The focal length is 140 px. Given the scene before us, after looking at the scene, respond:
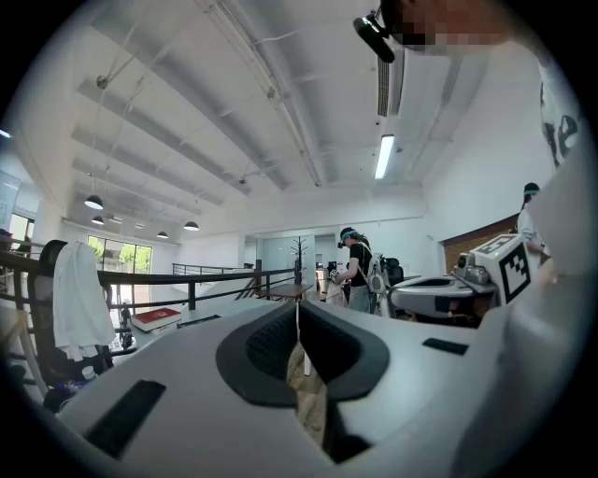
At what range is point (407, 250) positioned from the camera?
2.971 m

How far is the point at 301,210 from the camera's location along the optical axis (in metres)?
4.033

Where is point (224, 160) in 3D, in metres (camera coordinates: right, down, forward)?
(-1.822, -1.898, 3.014)

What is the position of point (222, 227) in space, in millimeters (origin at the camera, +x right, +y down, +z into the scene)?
(-2788, -346, 4844)

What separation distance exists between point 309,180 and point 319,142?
1409 mm

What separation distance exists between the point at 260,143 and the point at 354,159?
208.0cm

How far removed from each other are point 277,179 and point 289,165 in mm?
645

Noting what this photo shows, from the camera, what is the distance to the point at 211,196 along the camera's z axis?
4438 mm

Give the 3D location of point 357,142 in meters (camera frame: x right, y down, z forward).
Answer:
(1.156, -1.858, 2.357)

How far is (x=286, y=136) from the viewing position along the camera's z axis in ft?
8.043

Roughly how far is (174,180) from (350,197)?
16.709 feet

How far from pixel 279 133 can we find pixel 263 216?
2563 mm

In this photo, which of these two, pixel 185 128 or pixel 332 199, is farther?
pixel 332 199

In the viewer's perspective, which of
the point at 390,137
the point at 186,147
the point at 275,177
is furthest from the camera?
the point at 275,177

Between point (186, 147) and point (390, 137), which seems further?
point (186, 147)

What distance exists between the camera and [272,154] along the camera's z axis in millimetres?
2929

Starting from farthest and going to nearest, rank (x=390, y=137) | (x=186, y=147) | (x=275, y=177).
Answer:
(x=275, y=177) > (x=186, y=147) > (x=390, y=137)

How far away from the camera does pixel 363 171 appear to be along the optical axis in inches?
125.95

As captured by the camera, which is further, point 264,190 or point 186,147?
point 264,190

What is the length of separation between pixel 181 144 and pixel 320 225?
3894 mm

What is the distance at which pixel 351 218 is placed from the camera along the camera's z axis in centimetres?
353.6

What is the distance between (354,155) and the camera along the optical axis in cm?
271.2

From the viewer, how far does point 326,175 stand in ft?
11.217
